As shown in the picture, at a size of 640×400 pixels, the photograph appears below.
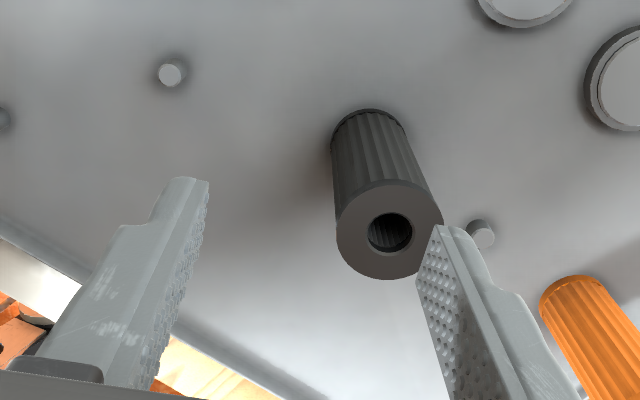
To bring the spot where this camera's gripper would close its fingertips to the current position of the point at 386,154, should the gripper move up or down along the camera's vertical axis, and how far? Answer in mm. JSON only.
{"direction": "up", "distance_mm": 29}

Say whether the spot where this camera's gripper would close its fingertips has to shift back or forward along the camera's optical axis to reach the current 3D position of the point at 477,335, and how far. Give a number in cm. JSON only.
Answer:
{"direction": "back", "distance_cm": 4.1}

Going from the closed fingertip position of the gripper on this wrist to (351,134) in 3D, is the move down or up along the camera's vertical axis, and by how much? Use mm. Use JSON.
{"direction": "up", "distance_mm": 41}

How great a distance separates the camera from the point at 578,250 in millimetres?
334

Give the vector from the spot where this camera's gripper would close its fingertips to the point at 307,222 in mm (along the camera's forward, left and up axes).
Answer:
(172, 6, -4)

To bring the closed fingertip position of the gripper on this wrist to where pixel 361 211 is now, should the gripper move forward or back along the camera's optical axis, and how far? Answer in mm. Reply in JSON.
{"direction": "forward", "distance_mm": 57}

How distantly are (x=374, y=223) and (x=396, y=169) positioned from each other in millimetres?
30

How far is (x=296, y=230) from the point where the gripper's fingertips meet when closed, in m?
0.175

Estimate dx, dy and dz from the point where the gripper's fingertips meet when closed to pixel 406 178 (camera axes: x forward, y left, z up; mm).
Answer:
(63, -34, 18)

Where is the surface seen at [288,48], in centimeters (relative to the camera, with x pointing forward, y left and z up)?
(28.1, 1.6, 7.7)

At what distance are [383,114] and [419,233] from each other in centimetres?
9.6

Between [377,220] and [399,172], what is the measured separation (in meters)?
0.032

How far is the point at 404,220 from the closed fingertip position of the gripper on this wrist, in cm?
8.7

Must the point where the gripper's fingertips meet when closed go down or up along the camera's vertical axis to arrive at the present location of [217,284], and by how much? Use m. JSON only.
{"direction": "down", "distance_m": 0.043}

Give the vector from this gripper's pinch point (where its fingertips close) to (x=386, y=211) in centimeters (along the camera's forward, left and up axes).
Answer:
(5.7, -2.6, 0.5)

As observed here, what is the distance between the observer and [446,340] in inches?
5.01

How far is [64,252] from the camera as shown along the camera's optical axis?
13.05 inches

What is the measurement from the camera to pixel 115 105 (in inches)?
11.56

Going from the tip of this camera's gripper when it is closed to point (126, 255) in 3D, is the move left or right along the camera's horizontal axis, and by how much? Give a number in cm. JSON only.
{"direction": "left", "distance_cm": 3.6}

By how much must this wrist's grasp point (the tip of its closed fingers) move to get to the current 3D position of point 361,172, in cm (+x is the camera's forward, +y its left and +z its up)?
(7.3, -1.8, 2.1)
